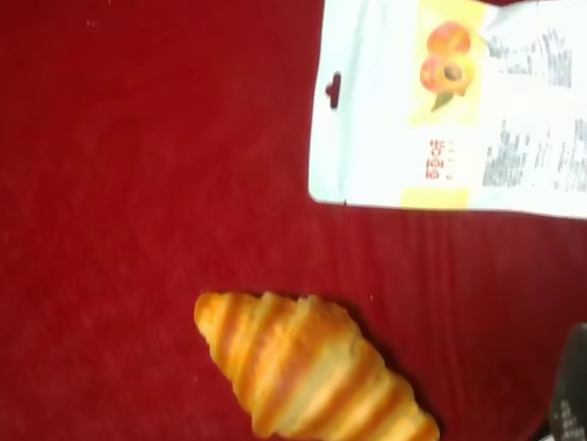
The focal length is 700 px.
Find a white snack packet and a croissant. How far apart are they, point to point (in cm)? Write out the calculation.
White snack packet: at (461, 98), depth ≈ 41.6 cm
Croissant: at (314, 369), depth ≈ 38.0 cm
Offset across the image ≈ 17.6 cm
Depth offset = 41.6 − 38.0 = 3.6 cm
Total distance = √(offset across the image² + depth offset²) = √(17.6² + 3.6²) = 18.0 cm
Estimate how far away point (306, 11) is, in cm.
44.7
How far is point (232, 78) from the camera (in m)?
0.446
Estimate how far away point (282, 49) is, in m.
0.445
